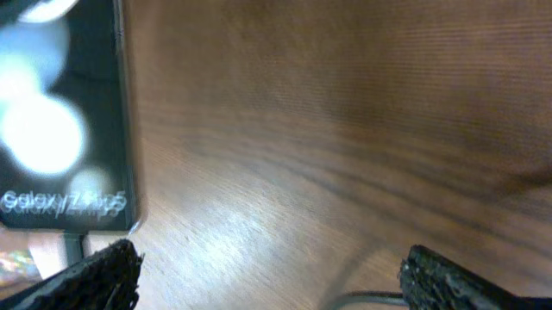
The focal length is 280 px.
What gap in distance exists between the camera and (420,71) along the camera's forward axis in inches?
4.63

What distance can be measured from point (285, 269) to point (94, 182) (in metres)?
0.110

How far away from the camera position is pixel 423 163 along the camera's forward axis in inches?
4.60

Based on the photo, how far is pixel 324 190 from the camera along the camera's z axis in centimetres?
14.7

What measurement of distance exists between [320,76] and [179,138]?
0.454 feet

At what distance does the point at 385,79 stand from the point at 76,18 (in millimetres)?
131

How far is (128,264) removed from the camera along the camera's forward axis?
0.089 metres

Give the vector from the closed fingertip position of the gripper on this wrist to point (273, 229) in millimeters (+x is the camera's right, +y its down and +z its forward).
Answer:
(0, 11, 75)

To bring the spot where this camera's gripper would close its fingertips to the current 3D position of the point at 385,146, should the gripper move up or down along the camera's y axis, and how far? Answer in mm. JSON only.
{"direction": "up", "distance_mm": 38}

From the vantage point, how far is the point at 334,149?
5.65 inches

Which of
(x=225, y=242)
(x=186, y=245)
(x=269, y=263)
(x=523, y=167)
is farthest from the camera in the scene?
(x=186, y=245)

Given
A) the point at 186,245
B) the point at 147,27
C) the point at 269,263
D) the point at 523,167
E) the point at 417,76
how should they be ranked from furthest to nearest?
the point at 147,27 > the point at 186,245 > the point at 269,263 > the point at 417,76 > the point at 523,167

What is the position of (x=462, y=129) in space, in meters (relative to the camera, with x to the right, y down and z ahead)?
(0.074, -0.010, 0.108)

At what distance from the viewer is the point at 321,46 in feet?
0.488

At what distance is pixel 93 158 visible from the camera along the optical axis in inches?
4.76

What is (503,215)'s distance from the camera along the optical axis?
10.0cm

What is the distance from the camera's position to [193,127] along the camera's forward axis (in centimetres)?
22.3

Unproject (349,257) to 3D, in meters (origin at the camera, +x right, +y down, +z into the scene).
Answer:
(0.038, 0.051, 0.138)

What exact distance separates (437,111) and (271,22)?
110mm

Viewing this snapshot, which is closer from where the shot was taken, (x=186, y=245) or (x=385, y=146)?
(x=385, y=146)

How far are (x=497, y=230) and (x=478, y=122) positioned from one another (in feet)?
0.132

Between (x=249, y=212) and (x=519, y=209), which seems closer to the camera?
(x=519, y=209)

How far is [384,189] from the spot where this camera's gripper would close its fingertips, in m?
0.063

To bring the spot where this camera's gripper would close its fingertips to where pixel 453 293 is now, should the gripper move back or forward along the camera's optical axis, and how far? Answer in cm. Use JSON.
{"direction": "back", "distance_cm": 2.5}

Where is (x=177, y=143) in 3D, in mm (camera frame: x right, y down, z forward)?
(-82, -9, 239)

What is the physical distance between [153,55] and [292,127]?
0.601 ft
